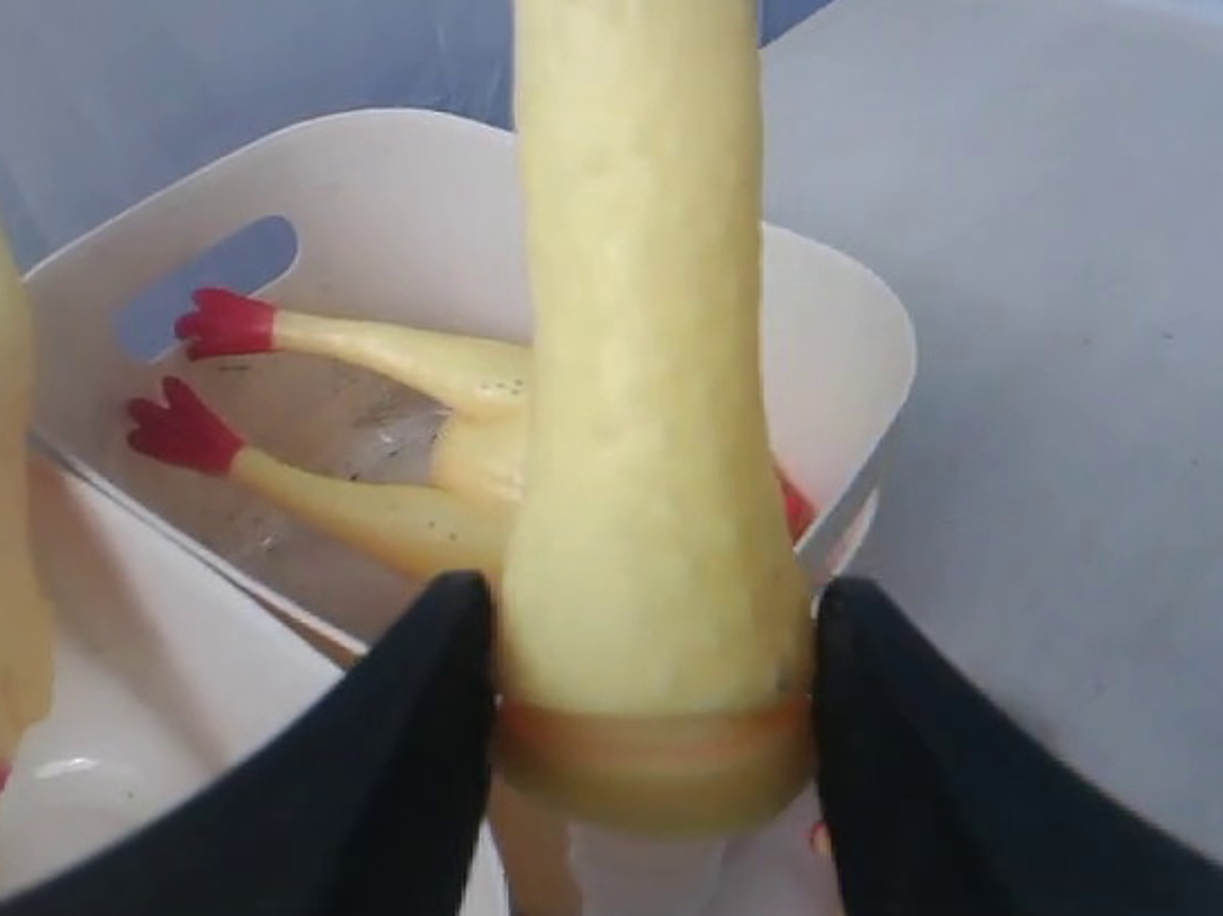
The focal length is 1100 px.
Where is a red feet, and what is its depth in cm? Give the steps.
Position in the image: (184, 435)
Edges: (157, 459), (206, 407)
Span in pixels = sqrt((206 - 157)^2 + (459 - 407)^2) = 71 px
Real span ≈ 2.2 cm
Distance = focal length * real span / span in pixels = 1100 * 2.2 / 71 = 34.1 cm
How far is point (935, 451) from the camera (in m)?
0.462
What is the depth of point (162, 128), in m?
0.543
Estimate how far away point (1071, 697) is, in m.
0.375
